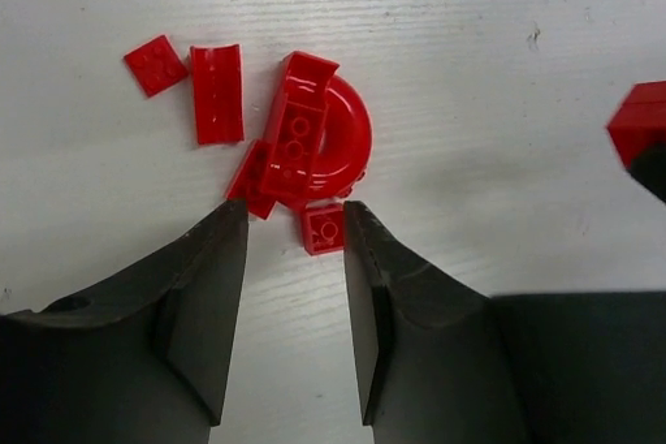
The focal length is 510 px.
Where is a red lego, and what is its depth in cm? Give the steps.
Location: (155, 64)
Edge pixels: (143, 44), (168, 87)
Apparent size = √((168 − 143)² + (87 − 44)²) = 50 px
Actual size ≈ 1.6 cm
Distance = focal length × actual size / apparent size = 510 × 1.6 / 50 = 16.3 cm
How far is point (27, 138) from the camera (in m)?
0.164
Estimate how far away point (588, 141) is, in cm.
22.4
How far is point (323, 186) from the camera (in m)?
0.180
